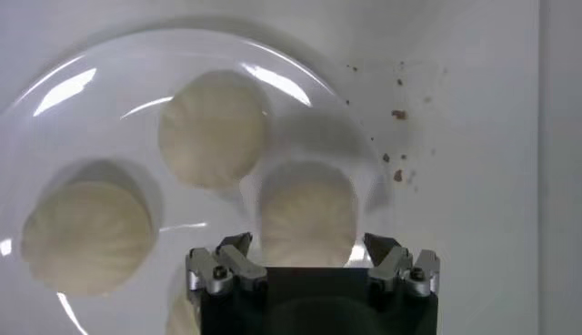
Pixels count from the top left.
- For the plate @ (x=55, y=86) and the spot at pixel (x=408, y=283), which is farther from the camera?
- The plate @ (x=55, y=86)
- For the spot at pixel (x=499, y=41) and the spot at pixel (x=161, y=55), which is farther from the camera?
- The spot at pixel (x=499, y=41)
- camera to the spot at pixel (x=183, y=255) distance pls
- 9.5 in
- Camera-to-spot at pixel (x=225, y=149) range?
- 9.5 in
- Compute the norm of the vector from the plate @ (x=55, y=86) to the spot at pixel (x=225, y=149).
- 4.9 in
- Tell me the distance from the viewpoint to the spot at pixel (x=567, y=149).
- 10.9 in
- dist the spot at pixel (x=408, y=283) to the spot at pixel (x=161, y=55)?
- 8.8 in
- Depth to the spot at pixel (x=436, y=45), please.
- 10.6 in
